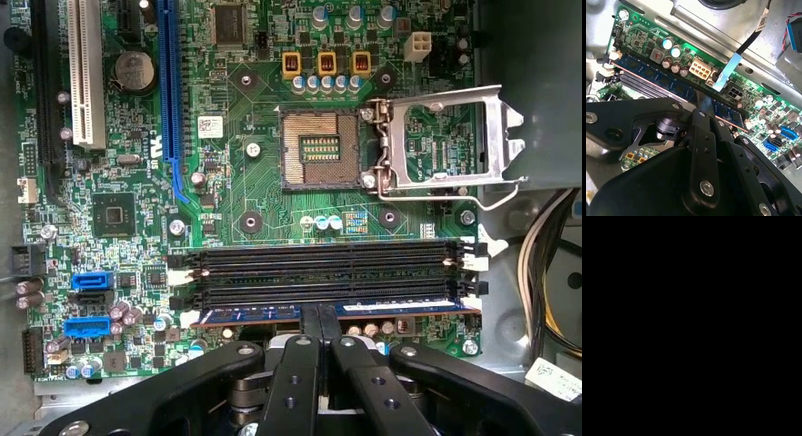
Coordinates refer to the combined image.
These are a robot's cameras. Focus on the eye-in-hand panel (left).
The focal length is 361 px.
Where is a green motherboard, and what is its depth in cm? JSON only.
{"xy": [247, 181], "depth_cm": 19.1}
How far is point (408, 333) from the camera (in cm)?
19.0
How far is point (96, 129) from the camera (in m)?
0.177
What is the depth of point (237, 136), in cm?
19.0
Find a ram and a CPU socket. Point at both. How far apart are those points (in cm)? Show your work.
Ram: at (391, 309), depth ≈ 17.5 cm
CPU socket: at (313, 150), depth ≈ 19.1 cm
Difference in the image plane ≈ 8.9 cm
Depth difference = 19.1 − 17.5 = 1.6 cm
Straight-line distance = √(difference in the image plane² + depth difference²) = √(8.9² + 1.6²) = 9.0 cm
